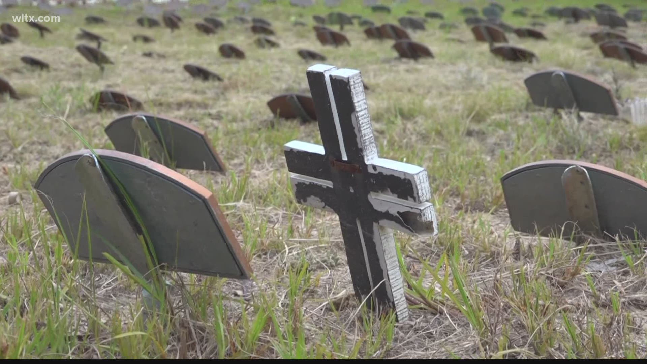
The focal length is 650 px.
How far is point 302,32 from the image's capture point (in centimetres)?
1148

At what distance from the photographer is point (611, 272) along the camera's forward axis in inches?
93.0

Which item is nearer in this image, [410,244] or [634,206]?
[634,206]

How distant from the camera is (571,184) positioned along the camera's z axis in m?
2.27

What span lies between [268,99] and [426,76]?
207 centimetres

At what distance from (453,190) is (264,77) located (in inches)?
147

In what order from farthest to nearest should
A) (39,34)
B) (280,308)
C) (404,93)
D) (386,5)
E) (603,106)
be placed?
(386,5)
(39,34)
(404,93)
(603,106)
(280,308)

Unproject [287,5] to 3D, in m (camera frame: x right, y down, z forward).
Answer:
(-0.96, -4.73, 17.50)

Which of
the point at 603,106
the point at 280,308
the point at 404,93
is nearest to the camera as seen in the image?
the point at 280,308

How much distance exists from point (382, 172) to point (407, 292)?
538mm

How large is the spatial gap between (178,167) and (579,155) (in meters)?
2.34

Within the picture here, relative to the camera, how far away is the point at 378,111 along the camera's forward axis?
511 centimetres

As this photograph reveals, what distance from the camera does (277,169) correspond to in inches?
150

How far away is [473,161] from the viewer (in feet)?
12.2

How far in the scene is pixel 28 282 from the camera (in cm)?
203

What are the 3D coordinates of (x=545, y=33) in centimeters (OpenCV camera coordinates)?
(409, -274, 1198)

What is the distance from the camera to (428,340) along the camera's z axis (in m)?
1.98

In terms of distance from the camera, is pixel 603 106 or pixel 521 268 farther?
pixel 603 106

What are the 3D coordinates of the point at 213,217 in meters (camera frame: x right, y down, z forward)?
(-0.29, 0.09, 1.74)

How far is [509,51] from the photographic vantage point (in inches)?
312

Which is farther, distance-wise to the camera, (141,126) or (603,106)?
(603,106)

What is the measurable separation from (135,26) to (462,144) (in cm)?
955

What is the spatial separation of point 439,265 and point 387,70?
563 centimetres
